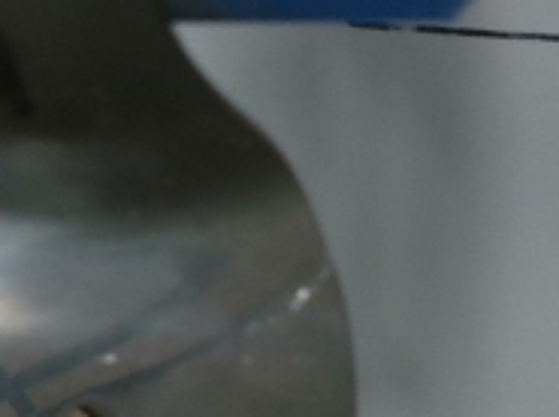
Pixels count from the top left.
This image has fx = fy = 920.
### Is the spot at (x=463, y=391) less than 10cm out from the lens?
No.

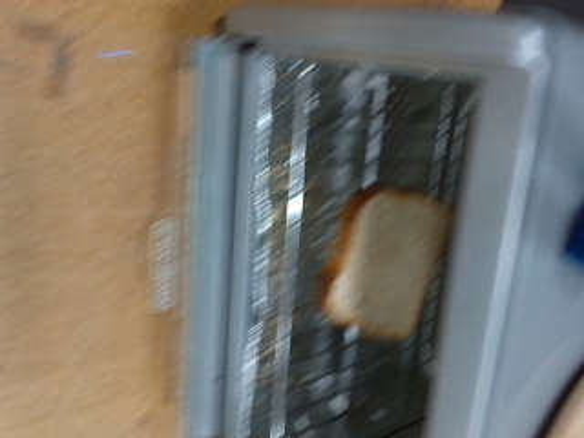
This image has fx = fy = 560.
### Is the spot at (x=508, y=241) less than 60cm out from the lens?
Yes.

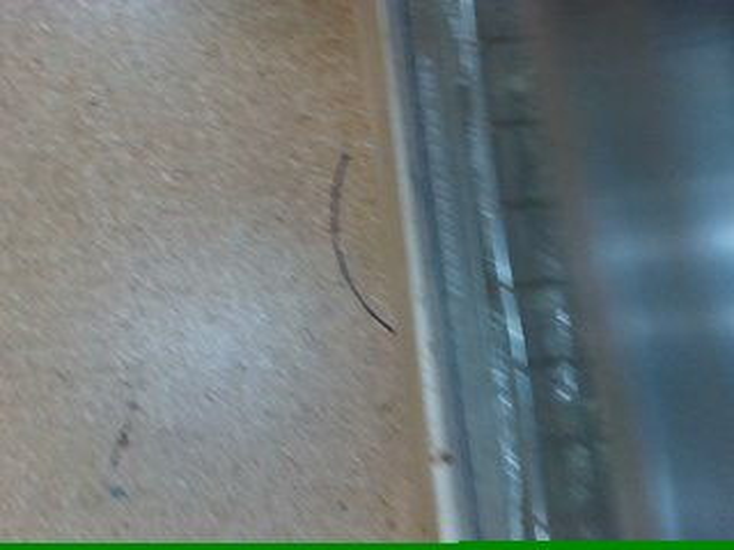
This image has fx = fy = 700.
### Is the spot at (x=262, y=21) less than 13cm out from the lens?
No.

